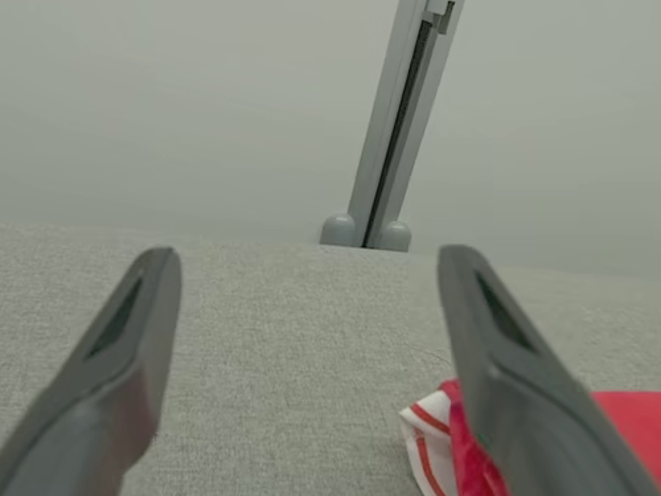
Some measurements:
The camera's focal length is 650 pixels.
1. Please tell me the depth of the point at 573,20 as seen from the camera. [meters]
About 0.697 m.
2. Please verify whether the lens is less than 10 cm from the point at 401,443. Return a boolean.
False
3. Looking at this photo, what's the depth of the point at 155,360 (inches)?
About 3.5 in.
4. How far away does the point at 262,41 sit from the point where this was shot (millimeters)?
About 657 mm.
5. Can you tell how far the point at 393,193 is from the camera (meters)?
About 0.774 m.
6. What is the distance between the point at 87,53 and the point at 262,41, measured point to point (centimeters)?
About 17.5 cm.
